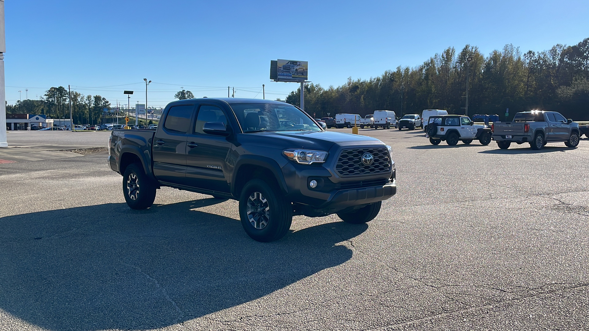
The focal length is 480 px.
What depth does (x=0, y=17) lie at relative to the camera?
2452 cm

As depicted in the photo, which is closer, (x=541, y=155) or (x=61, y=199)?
(x=61, y=199)

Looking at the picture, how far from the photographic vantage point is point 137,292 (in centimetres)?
441

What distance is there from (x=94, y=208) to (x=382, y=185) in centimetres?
530

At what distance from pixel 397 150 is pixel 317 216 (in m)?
18.5

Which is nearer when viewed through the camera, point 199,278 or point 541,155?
point 199,278

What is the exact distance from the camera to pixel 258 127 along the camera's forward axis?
6750mm

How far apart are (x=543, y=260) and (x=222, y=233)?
400cm

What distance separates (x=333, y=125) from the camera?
76125 mm

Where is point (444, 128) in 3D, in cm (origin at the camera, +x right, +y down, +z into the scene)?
(848, -206, 2723)

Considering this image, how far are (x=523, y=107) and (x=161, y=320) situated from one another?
282 feet

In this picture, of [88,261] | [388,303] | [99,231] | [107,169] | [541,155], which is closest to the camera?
[388,303]

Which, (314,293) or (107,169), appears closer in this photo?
(314,293)

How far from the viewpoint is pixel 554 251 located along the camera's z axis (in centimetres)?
570

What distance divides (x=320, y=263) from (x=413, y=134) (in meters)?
41.3

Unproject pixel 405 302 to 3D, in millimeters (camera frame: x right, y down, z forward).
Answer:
(961, 1180, 4168)

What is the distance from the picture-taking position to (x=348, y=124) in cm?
7081

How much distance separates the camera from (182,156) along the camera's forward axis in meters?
7.32

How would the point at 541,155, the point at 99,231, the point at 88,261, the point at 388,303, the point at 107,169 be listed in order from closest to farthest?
the point at 388,303, the point at 88,261, the point at 99,231, the point at 107,169, the point at 541,155

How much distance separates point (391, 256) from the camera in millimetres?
5562

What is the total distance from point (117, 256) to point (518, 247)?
481cm

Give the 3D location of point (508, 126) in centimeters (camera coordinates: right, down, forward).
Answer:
(1033, -187, 2328)

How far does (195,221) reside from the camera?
7520 millimetres
